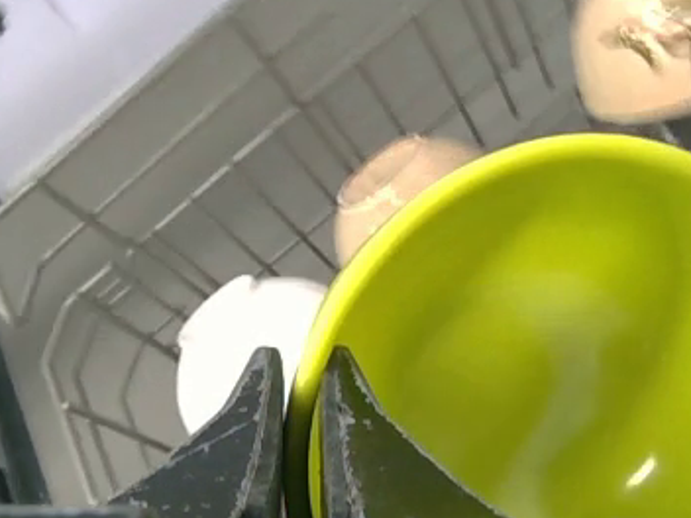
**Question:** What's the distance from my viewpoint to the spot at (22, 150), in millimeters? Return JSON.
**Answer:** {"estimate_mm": 847}

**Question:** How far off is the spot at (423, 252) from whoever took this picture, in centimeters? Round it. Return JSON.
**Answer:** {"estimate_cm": 16}

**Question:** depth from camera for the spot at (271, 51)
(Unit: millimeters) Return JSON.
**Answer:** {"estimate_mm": 705}

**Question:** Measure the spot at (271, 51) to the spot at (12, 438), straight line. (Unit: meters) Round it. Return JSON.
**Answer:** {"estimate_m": 0.40}

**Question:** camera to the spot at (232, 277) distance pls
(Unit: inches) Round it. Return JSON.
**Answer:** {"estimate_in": 23}

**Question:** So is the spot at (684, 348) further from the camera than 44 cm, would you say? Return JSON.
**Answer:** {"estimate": false}

